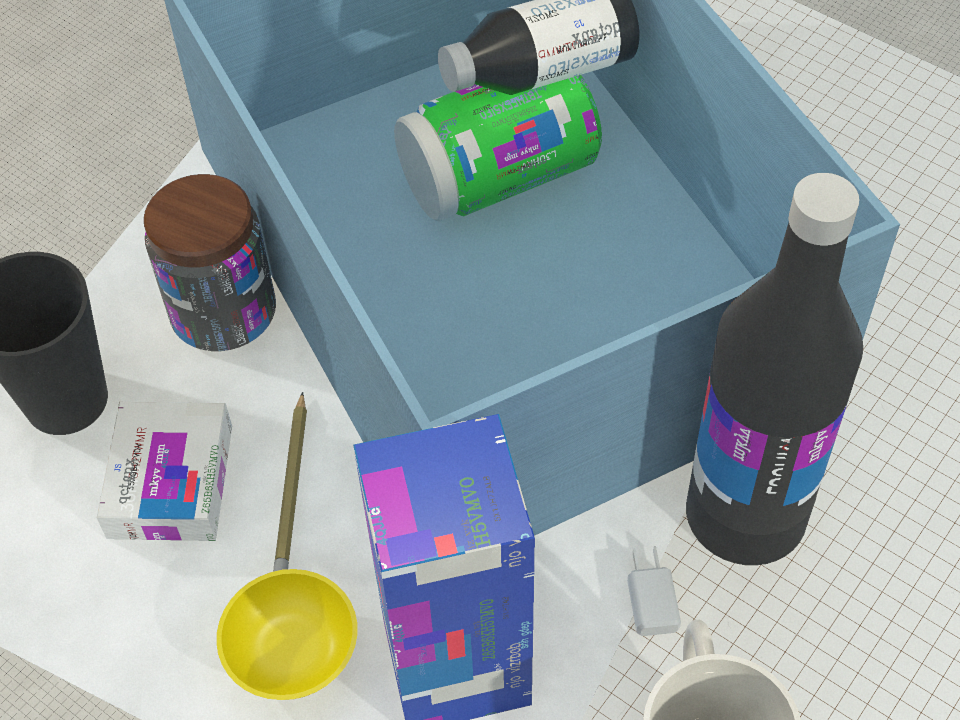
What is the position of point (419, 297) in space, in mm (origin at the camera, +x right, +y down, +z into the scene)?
(-42, -43, 1052)

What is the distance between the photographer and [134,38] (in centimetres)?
215.9

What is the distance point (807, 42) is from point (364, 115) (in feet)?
1.148

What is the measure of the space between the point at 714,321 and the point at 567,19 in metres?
0.268

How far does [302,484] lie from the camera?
0.973 meters

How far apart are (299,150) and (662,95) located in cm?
27.0

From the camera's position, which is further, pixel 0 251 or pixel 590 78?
pixel 0 251

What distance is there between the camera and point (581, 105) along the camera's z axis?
1050 millimetres

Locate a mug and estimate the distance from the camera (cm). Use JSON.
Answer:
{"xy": [717, 686], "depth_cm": 81.9}

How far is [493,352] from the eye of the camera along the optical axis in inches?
40.33

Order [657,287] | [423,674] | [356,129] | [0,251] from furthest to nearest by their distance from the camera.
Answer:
1. [0,251]
2. [356,129]
3. [657,287]
4. [423,674]

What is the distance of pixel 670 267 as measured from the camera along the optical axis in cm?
106.2

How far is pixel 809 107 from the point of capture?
1149 mm

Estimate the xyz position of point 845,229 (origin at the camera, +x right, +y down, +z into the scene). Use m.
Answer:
(0.170, -0.061, 0.708)

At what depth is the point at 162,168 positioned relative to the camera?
2.019 m

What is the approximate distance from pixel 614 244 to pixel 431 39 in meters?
0.223

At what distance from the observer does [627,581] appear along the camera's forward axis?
3.032 ft

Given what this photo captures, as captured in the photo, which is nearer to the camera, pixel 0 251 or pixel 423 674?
pixel 423 674

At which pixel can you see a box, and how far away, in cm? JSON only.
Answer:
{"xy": [452, 567], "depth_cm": 72.0}
